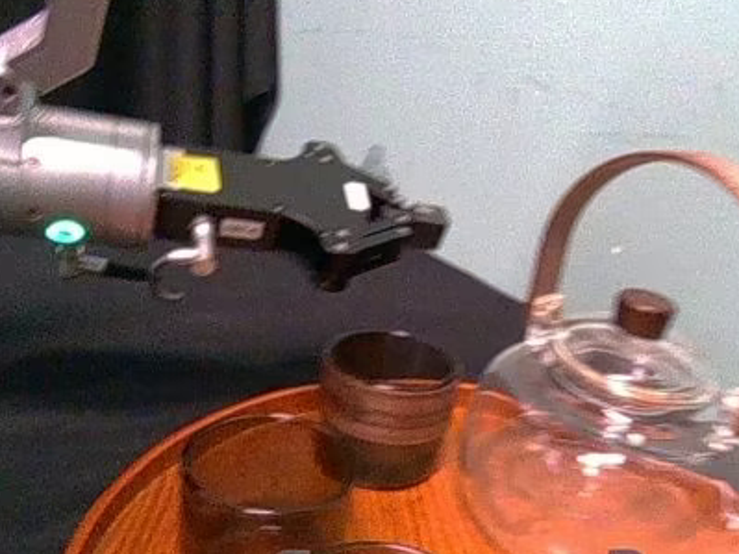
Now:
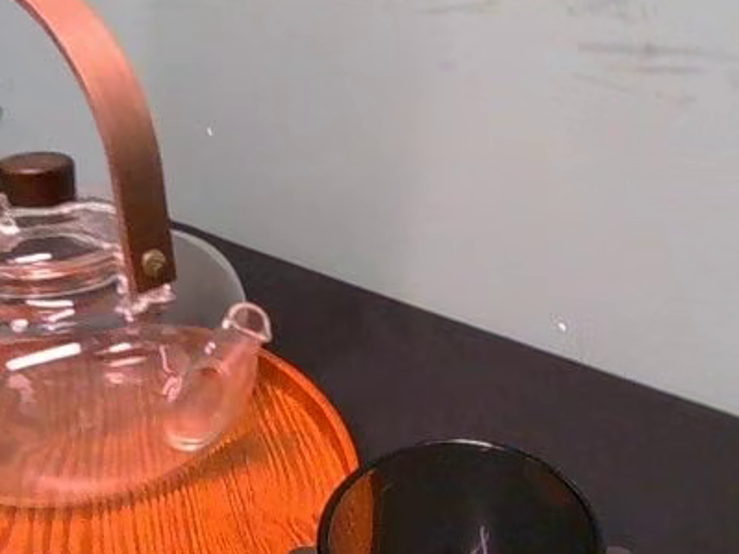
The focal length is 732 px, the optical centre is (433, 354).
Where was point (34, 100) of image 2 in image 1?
[429, 182]
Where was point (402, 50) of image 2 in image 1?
out of view
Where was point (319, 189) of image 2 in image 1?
[729, 328]
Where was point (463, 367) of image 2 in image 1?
out of view
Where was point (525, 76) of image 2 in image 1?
out of view
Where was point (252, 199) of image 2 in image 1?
hidden
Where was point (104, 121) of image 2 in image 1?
out of view
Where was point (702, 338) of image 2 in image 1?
out of view
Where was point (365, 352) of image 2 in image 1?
out of view
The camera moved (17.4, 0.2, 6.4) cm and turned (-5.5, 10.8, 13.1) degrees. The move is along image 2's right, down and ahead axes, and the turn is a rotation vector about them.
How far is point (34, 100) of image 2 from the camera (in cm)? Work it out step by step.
In image 1: (429, 182)
Lens distortion: small
Corrected for the turn = (429, 182) rotated by (5.5, -10.8, -13.1) degrees = (239, 123)
Parallax in x = 239 - 34 = 205 px
Pixels from centre = 239 - 433 = -194 px
Depth = (focal length * move right - pixels from centre * move ahead) / parallax = (732 * 17.4 - (-194) * 6.4) / 205 = (12736.8 - (-1241.6)) / 205 = 13978.4 / 205 = 68.2 cm
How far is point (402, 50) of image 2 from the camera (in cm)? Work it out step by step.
In image 1: out of view, so can't triangulate
Depth by eye: about 40.9 cm
